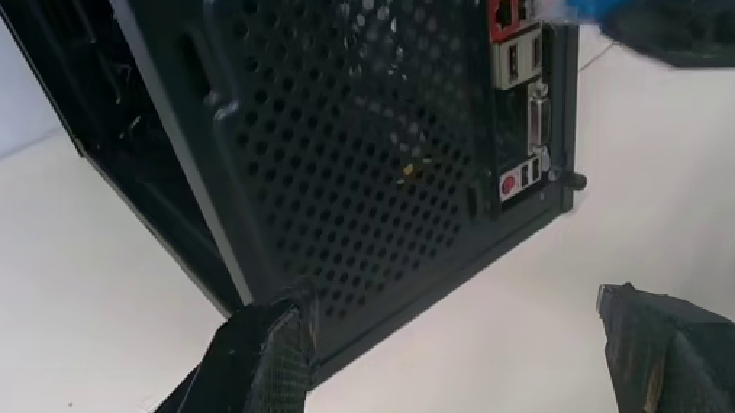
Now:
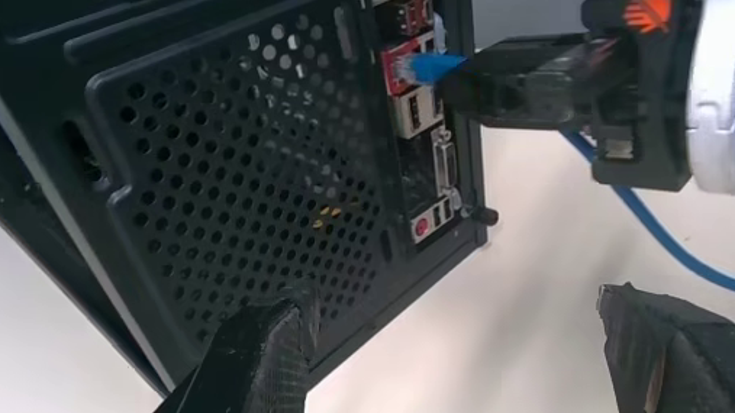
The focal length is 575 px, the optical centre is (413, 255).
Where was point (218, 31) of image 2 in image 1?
out of view
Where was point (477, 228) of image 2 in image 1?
[564, 192]
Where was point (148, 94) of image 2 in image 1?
[260, 12]
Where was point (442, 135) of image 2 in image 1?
[539, 89]
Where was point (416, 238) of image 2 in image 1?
[502, 196]
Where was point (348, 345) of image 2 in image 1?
[426, 298]
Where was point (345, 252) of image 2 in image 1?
[432, 201]
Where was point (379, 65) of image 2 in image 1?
[482, 8]
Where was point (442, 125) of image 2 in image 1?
[540, 79]
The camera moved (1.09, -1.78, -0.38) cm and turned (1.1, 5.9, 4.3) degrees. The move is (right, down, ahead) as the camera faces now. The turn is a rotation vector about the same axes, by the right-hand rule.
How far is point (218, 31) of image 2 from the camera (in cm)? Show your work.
Same point in image 1: out of view, so can't triangulate
Depth: about 18.0 cm
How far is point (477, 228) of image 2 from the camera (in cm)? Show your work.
Same point in image 1: (564, 192)
Lens distortion: small
Corrected for the turn = (564, 192) rotated by (-1.1, -5.9, -4.3) degrees = (497, 196)
Parallax in y = 196 - 228 = -32 px
Pixels from centre = 196 - 255 = -59 px
Depth = (focal length * move down - pixels from centre * move ahead) / parallax = (575 * (-1.78) - (-59) * (-0.38)) / (-32) = (-1023.5 - 22.42) / (-32) = -1045.92 / (-32) = 32.7 cm
